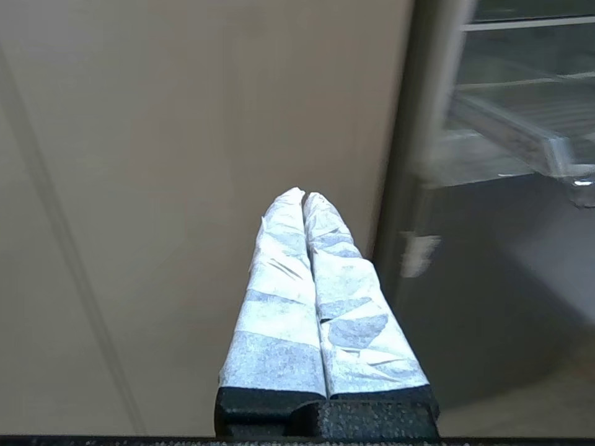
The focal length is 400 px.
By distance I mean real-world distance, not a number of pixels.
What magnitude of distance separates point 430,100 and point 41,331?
2.592ft

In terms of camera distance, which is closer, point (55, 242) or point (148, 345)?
point (55, 242)

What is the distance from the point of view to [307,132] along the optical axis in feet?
2.091

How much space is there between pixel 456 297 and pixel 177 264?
1.891ft

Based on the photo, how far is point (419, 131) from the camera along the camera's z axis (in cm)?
67.9

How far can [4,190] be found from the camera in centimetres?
53.6

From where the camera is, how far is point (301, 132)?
2.080ft

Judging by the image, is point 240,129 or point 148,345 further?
point 148,345

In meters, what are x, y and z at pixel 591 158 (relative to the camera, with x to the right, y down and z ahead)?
(0.347, -0.077, 0.508)

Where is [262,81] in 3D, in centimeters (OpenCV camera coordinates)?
(-5.1, -19.7, 56.5)

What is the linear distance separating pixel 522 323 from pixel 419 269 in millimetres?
452

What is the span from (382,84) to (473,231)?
1.054 ft

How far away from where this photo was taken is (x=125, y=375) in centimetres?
86.2

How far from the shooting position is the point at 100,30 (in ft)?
1.512

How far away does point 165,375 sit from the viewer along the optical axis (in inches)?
35.52

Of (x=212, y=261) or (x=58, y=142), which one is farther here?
(x=212, y=261)

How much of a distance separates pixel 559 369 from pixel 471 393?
1.141 feet

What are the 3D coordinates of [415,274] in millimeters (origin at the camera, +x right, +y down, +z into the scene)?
(220, 98, 784)

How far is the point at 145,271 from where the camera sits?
70.3cm

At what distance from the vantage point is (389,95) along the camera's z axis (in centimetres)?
64.7

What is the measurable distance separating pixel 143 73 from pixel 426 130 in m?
0.445
